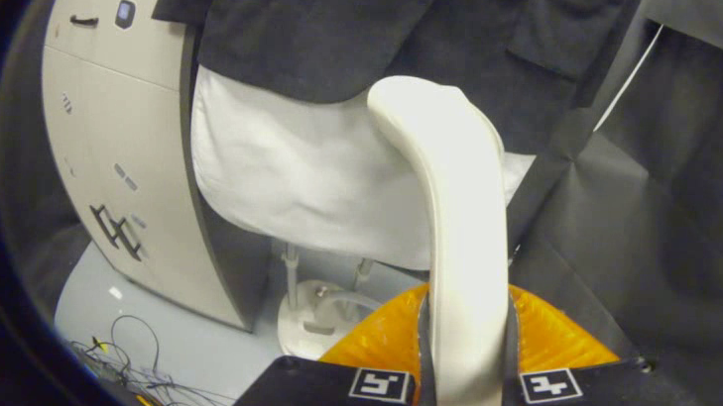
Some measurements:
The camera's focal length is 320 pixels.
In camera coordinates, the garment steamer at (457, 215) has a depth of 12.3 centimeters.
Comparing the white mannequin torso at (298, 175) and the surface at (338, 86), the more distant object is the white mannequin torso at (298, 175).
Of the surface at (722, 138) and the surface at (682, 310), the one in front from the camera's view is the surface at (722, 138).
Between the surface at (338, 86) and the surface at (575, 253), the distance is 85.7 centimeters.
